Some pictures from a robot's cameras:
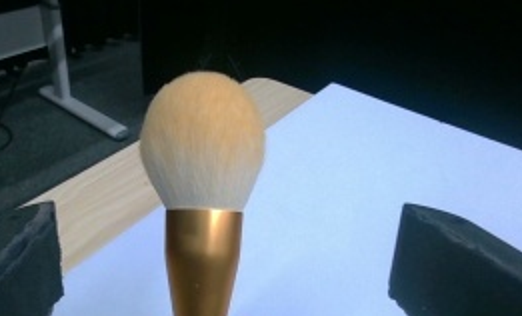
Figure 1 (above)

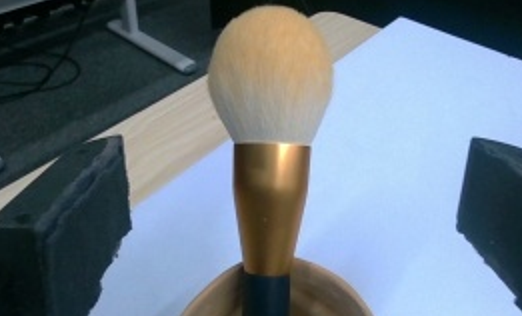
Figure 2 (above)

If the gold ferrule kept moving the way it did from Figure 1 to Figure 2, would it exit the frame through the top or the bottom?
the top
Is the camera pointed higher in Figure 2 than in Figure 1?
no
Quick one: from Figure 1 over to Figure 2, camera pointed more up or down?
down
